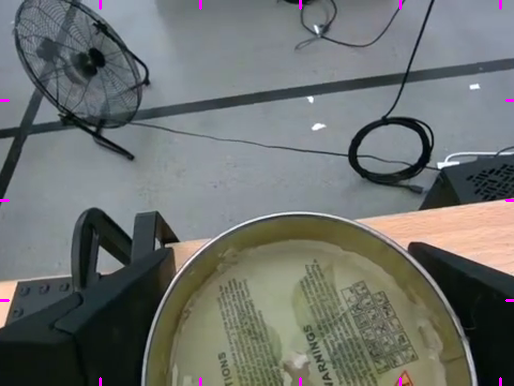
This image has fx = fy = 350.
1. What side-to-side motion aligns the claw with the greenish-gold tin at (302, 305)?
right 0.3 centimetres
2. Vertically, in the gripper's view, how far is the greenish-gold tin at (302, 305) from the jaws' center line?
down 0.8 centimetres
